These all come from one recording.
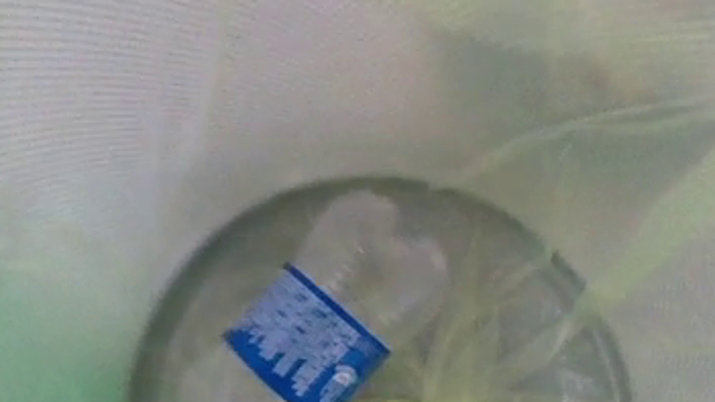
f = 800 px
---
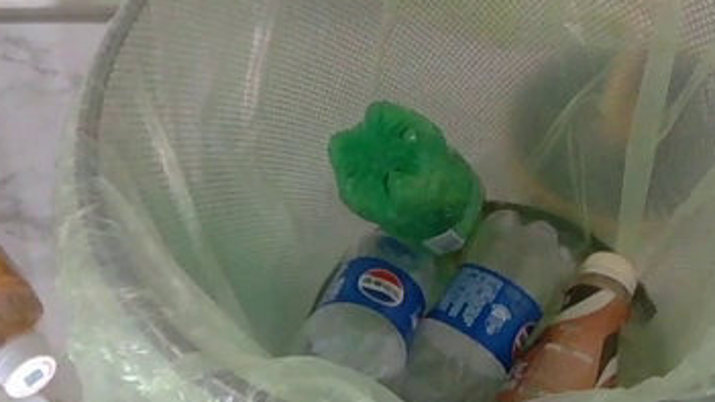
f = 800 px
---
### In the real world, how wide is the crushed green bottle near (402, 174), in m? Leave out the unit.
0.058

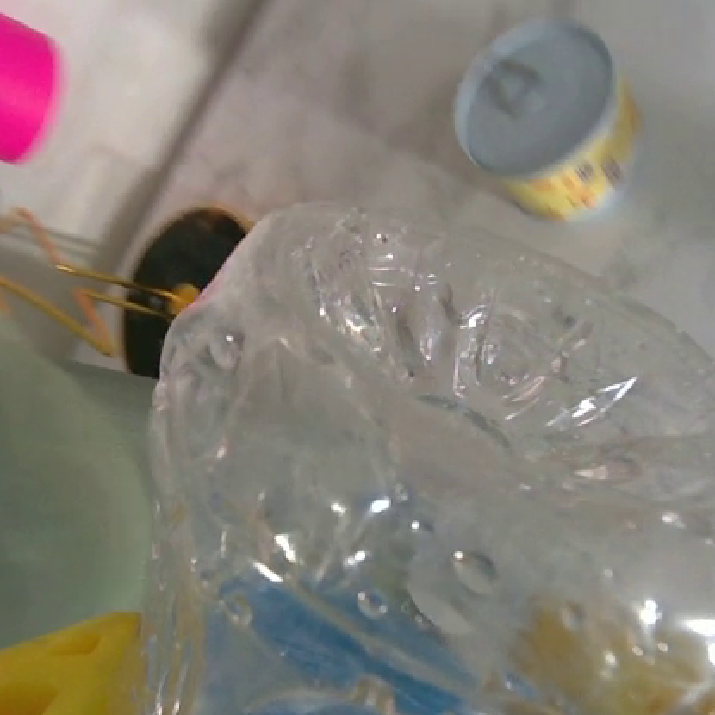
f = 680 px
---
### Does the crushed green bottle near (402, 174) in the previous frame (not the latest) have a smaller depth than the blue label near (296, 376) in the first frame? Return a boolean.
false

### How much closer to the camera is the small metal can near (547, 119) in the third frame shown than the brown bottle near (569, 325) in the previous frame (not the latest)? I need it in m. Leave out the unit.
0.138

